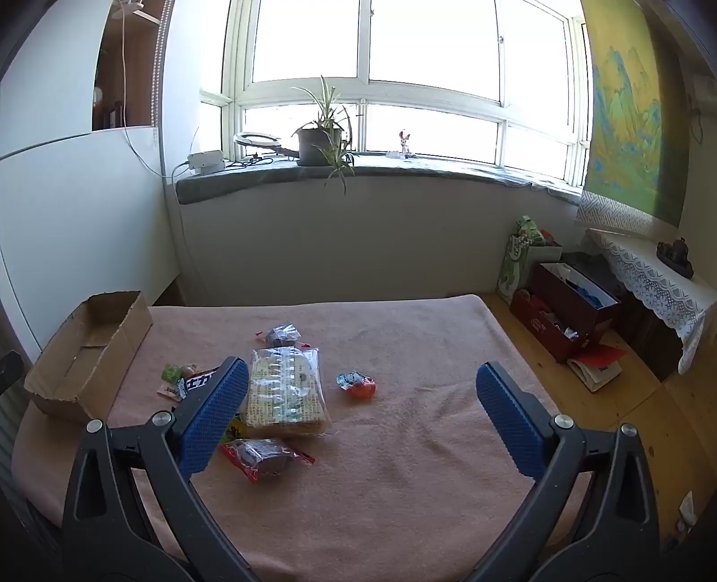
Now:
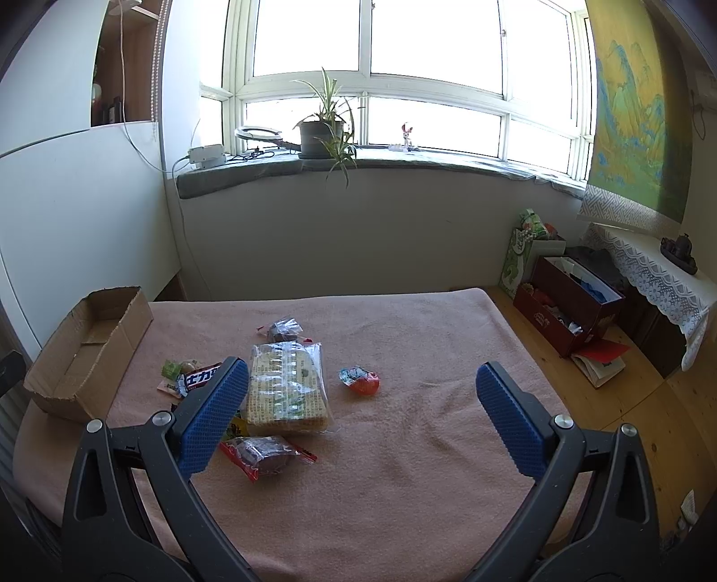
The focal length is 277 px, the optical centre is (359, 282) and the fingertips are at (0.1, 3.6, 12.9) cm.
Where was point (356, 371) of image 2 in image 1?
[353, 376]
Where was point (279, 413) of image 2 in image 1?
[278, 416]
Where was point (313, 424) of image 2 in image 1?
[311, 427]
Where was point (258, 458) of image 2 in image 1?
[258, 460]
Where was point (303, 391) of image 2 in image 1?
[301, 395]
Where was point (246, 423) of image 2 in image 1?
[246, 426]
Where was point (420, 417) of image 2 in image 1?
[416, 420]
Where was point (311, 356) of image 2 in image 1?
[309, 360]
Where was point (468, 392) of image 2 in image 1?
[463, 397]
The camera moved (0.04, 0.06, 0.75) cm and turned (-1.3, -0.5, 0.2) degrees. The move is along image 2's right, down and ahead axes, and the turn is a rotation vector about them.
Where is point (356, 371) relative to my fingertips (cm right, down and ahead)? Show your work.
Match in image 1: (353, 376)
Lens distortion: small
With the camera's turn undone = (353, 376) rotated by (1.3, 0.5, -0.2) degrees = (356, 369)
Shift in y = 369 − 371 = -2 px, too small to triangulate
Depth ≈ 30.7 cm
Right of the camera ≈ -0.3 cm
Down from the camera ≈ 10.3 cm
Offset = (right, down, depth) − fingertips = (-0.3, 10.3, 30.7) − (0.1, 3.6, 12.9) = (-0.4, 6.7, 17.8) cm
Would the fingertips close on that exact spot? no
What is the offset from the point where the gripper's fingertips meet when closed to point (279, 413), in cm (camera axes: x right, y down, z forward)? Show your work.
Match in image 1: (278, 416)
Lens distortion: too large to triangulate
Depth ≈ 23.4 cm
Right of the camera ≈ -7.6 cm
Down from the camera ≈ 12.5 cm
Offset = (right, down, depth) − fingertips = (-7.6, 12.5, 23.4) − (0.1, 3.6, 12.9) = (-7.7, 8.9, 10.5) cm
Would the fingertips close on that exact spot? no
